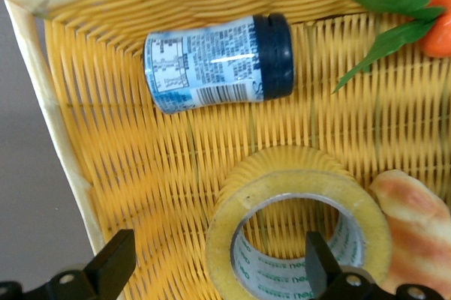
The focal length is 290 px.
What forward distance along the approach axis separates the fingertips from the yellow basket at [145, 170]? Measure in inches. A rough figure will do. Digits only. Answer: 2
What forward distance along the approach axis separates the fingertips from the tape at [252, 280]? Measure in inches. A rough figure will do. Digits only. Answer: 1
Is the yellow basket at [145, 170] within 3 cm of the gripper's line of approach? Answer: No
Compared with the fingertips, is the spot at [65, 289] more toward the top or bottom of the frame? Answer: Bottom
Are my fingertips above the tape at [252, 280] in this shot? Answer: Yes
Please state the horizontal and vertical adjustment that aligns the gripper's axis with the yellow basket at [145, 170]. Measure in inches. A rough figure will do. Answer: 2 left, then 1 up
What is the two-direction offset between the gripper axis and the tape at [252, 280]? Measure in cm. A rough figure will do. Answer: 2 right, then 4 down
